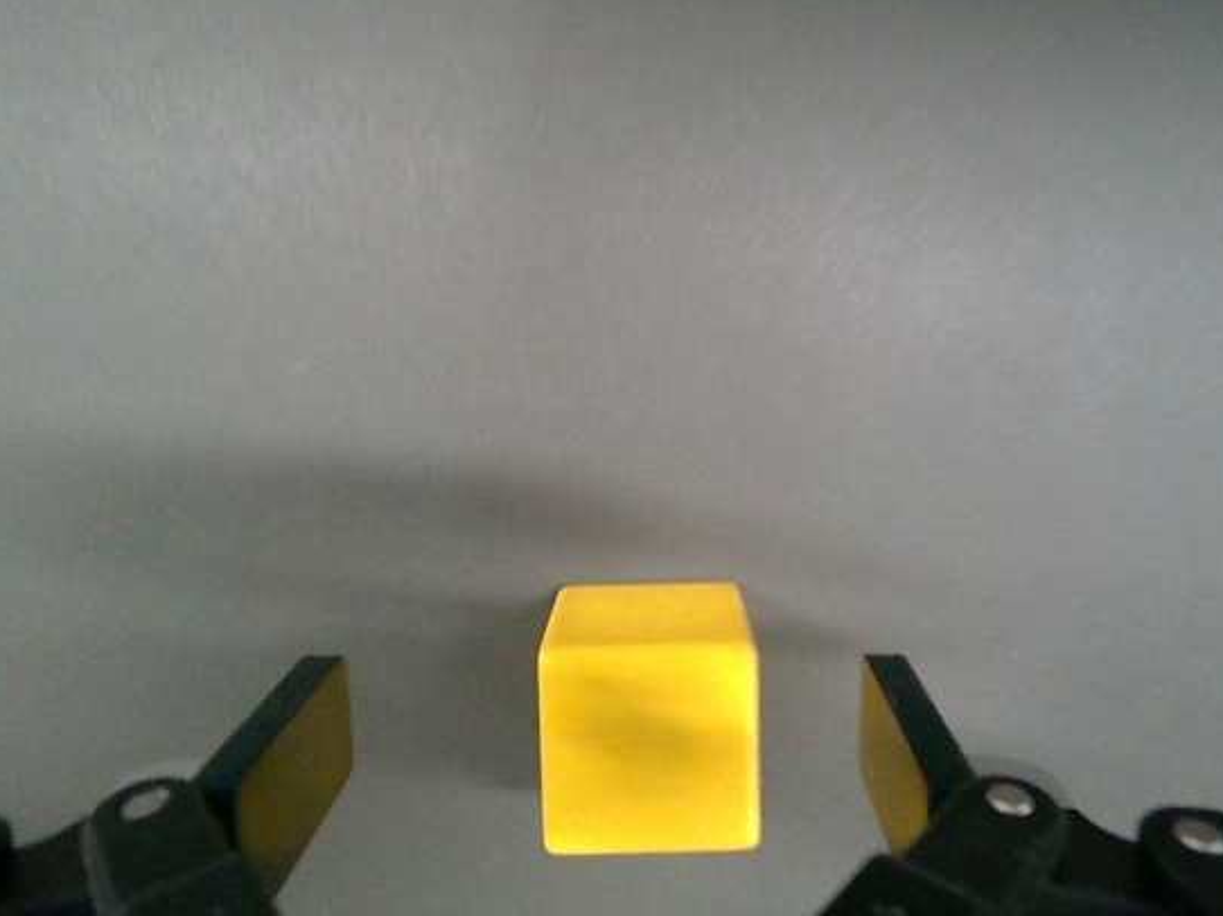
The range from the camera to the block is 196 millimetres.
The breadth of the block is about 50 millimetres.
